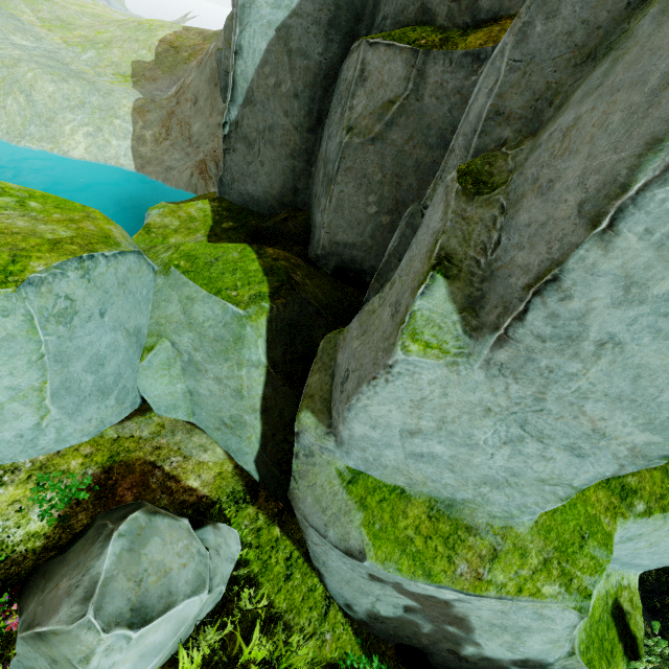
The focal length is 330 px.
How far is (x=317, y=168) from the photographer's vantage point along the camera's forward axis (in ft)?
21.4

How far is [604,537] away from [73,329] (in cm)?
533

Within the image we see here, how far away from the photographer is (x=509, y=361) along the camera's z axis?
227 cm

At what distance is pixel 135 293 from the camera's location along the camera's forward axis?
412 centimetres

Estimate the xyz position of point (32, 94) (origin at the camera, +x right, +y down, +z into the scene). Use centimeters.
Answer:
(-2137, -1700, 2370)

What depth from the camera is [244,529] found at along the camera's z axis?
12.8 feet

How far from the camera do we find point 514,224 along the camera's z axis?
213 centimetres

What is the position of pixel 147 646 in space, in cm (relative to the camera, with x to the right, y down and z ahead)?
(-133, 222, 238)

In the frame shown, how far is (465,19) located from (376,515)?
6.30 m

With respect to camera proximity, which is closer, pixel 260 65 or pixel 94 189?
pixel 260 65

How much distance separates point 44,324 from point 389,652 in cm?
503

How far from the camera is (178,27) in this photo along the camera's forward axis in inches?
1303

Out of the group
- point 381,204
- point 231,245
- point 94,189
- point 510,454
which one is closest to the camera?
point 510,454

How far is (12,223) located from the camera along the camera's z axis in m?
3.29

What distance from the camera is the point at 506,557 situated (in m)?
2.89

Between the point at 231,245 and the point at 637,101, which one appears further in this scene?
the point at 231,245

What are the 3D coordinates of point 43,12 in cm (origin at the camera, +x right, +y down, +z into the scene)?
(-2716, -3008, 3120)

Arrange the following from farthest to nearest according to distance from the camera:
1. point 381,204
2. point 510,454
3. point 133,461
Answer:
point 381,204 > point 133,461 > point 510,454

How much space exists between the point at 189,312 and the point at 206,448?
1.90 m

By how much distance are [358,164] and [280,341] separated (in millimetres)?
3031

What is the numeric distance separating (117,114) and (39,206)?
2904cm

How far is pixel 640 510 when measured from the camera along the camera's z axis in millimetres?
3135

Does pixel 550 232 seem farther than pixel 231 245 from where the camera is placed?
No
